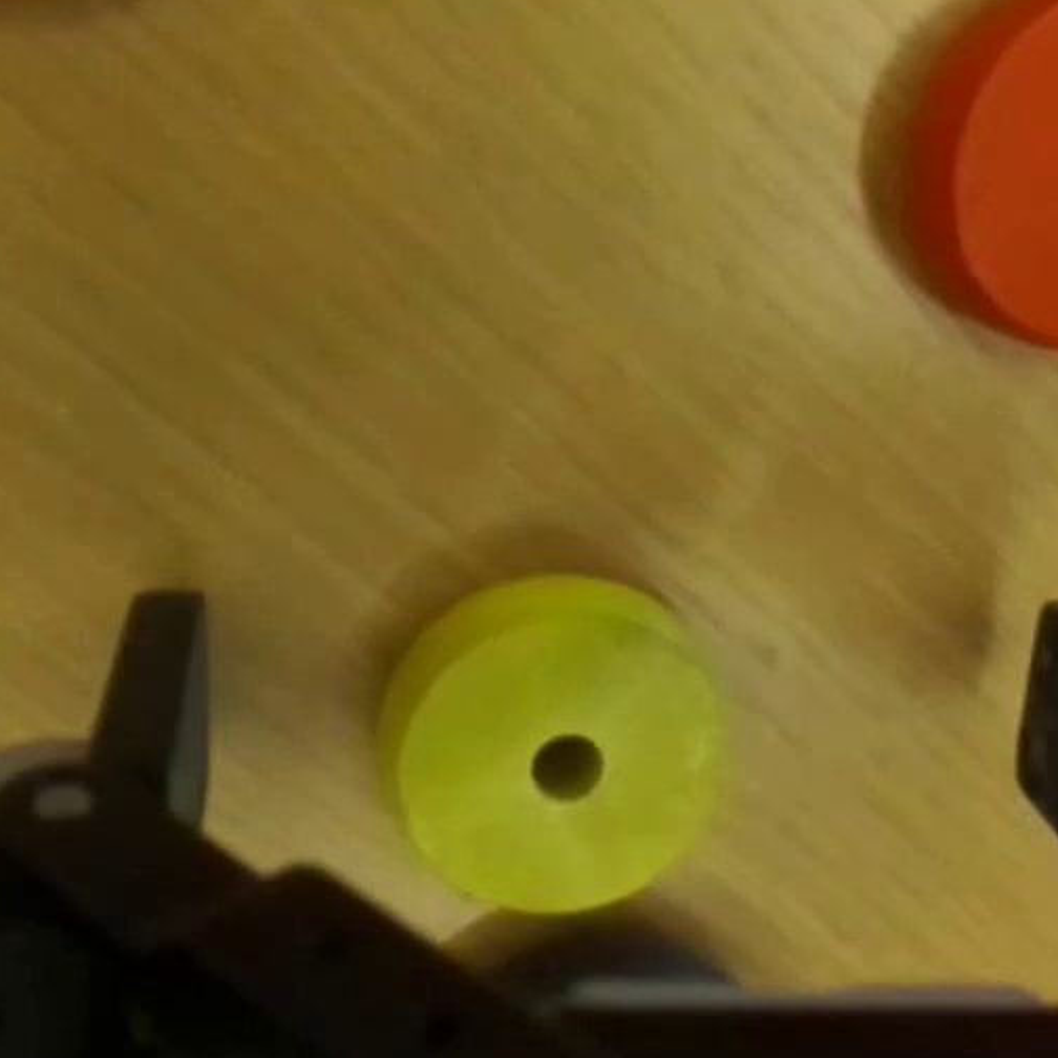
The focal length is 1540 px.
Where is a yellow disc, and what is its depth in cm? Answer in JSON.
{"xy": [546, 708], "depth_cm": 15.8}
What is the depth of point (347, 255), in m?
0.151
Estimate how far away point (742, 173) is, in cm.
15.2
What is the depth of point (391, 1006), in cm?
8.7
